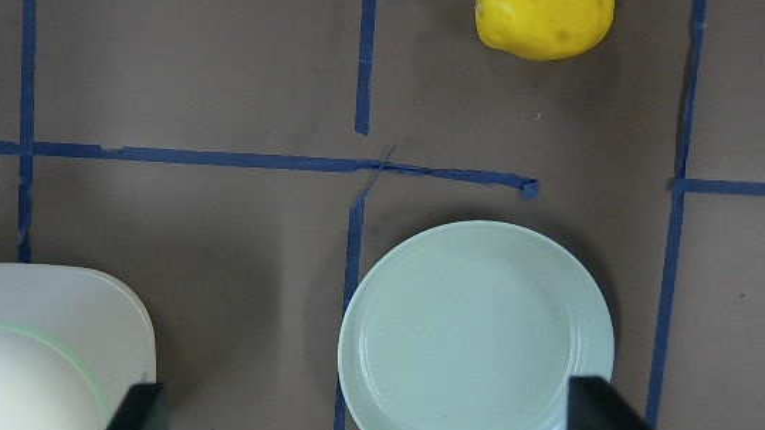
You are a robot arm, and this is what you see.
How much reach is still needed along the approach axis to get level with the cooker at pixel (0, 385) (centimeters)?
~14.5 centimeters.
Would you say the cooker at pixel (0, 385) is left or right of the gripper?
Left.
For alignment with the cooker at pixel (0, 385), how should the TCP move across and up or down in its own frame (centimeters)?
Left 16.0 centimeters / down 6.3 centimeters.
